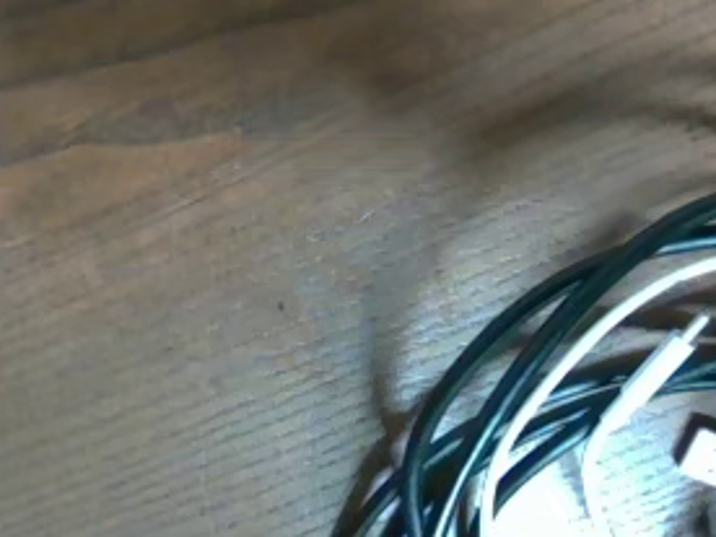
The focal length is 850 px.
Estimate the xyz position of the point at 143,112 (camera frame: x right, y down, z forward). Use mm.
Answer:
(-46, -33, 188)

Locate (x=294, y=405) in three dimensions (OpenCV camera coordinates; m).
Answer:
(-0.014, 0.032, 0.196)

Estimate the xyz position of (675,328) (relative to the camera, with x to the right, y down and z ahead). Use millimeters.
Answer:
(75, 14, 194)

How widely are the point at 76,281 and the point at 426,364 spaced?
0.081 metres

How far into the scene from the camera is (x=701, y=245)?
181 mm

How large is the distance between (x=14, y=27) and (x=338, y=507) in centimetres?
12.7

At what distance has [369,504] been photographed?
0.198 m

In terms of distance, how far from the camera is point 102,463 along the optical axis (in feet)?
0.648

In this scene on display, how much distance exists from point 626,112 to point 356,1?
0.065 m

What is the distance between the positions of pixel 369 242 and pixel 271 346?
0.033m

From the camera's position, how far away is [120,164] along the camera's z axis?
0.189 meters

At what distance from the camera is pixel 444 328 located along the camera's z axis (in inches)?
7.64

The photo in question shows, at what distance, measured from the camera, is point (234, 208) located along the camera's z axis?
0.191 metres

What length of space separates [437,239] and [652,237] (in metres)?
0.047

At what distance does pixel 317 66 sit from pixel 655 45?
0.246 feet

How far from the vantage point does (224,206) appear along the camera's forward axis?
190 millimetres

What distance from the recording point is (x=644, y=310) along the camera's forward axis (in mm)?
193

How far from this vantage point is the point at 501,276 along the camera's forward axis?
0.193 metres
